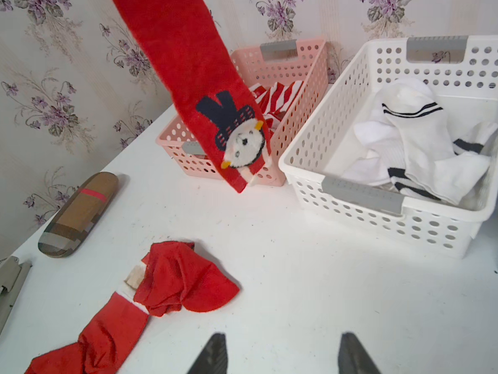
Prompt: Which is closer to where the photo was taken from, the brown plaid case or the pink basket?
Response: brown plaid case

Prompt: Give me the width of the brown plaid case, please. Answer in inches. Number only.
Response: 2.3

